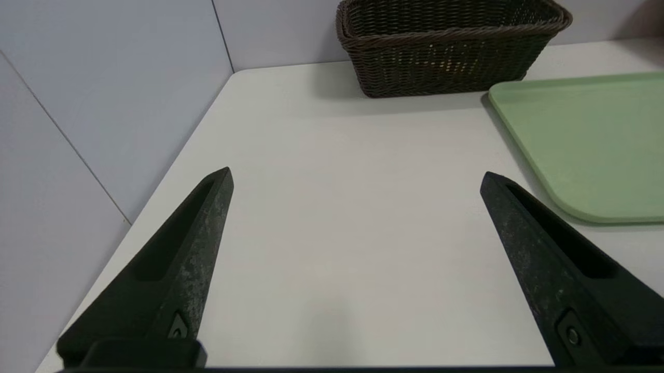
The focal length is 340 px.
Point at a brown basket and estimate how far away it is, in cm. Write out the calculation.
Pixel: (451, 47)
Edges: (343, 49), (543, 49)
Span in pixels = 543 − 343 = 200 px
Physical span ≈ 26.0 cm
Depth = focal length × physical span ÷ span in pixels = 340 × 26.0 ÷ 200 = 44.2 cm
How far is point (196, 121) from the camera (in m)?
0.52
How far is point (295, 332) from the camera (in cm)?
25.0
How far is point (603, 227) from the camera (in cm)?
28.9
